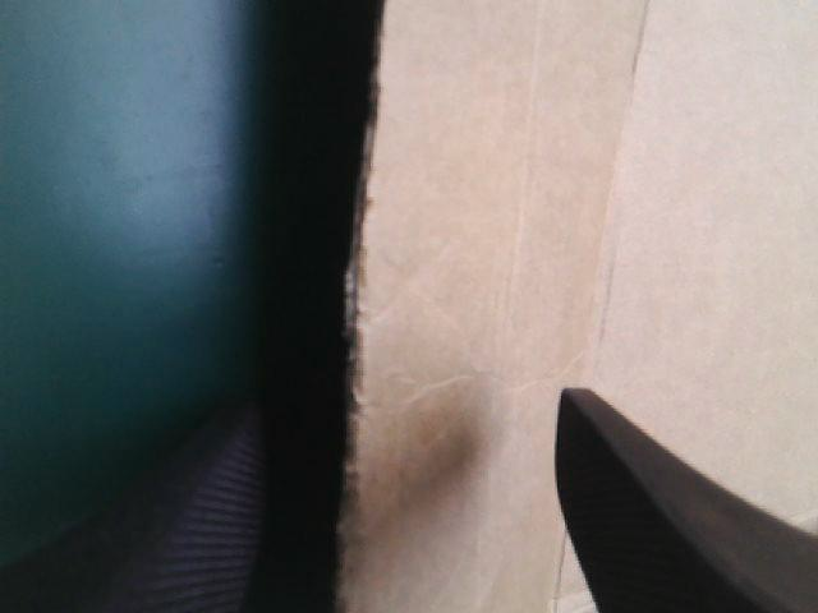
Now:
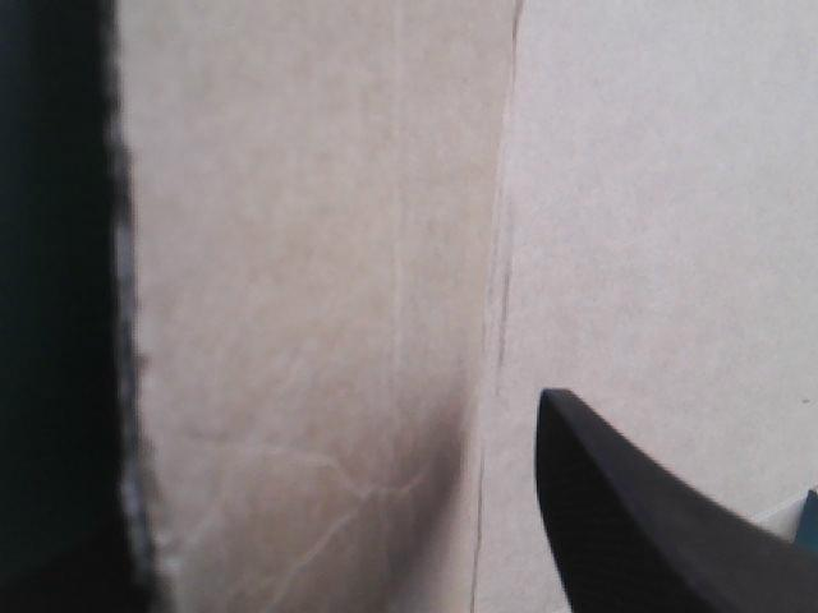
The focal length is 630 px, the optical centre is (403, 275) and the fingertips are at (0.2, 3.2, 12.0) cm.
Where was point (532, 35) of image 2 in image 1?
[646, 70]
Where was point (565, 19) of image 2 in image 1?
[670, 61]
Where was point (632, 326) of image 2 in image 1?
[701, 324]
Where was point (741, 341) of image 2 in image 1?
[785, 353]
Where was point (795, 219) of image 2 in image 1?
out of view
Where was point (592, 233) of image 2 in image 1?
[677, 238]
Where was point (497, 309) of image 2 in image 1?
[603, 292]
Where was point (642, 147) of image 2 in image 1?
[718, 171]
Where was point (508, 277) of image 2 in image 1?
[613, 266]
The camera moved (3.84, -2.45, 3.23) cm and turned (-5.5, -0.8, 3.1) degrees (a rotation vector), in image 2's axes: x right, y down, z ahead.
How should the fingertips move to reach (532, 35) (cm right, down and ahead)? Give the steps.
In image 1: (646, 70)
Lens distortion: small
With the camera's turn undone = (646, 70) rotated by (5.5, 0.8, -3.1) degrees = (652, -14)
Shift in x = 652 - 532 = 120 px
Pixels from centre = 652 - 403 = 249 px
Depth = (focal length * move right - pixels from centre * move ahead) / shift = (630 * 3.84 - 249 * 3.23) / 120 = (2419.2 - 804.27) / 120 = 1614.93 / 120 = 13.5 cm
Right of the camera = (x - centre x) * depth / focal length = (532 - 403) * 13.5 / 630 = 2.8 cm
Down from the camera = (y - centre y) * depth / focal length = (35 - 275) * 13.5 / 630 = -5.1 cm
From the fingertips = (right, down, depth) - fingertips = (2.8, -5.1, 13.5) - (0.2, 3.2, 12.0) = (2.6, -8.3, 1.5) cm
Between the fingers? no
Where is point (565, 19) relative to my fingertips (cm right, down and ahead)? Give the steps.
In image 1: (670, 61)
Lens distortion: small
With the camera's turn undone = (670, 61) rotated by (5.5, 0.8, -3.1) degrees = (677, -26)
Shift in x = 677 - 565 = 112 px
Pixels from centre = 677 - 403 = 274 px
Depth = (focal length * move right - pixels from centre * move ahead) / shift = (630 * 3.84 - 274 * 3.23) / 112 = (2419.2 - 885.02) / 112 = 1534.18 / 112 = 13.7 cm
Right of the camera = (x - centre x) * depth / focal length = (565 - 403) * 13.7 / 630 = 3.5 cm
Down from the camera = (y - centre y) * depth / focal length = (19 - 275) * 13.7 / 630 = -5.6 cm
From the fingertips = (right, down, depth) - fingertips = (3.5, -5.6, 13.7) - (0.2, 3.2, 12.0) = (3.3, -8.8, 1.7) cm
Between the fingers? no
